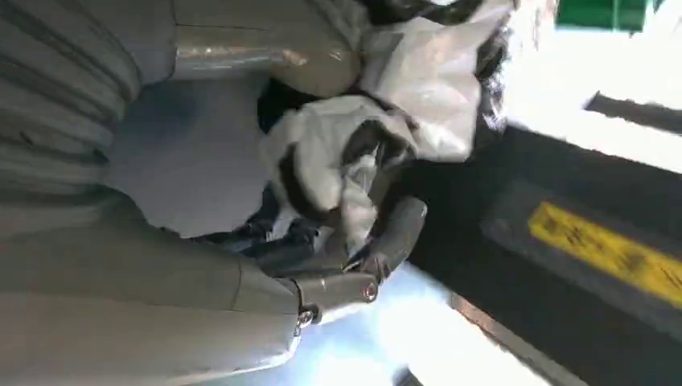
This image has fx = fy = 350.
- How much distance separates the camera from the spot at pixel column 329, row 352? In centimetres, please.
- I'd say 38.3 centimetres.
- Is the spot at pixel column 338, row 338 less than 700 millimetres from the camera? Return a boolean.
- true
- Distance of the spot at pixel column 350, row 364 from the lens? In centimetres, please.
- Depth: 43.1 centimetres.
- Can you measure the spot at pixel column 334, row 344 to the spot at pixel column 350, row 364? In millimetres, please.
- ~67 millimetres
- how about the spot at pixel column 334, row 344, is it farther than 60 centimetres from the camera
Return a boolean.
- false
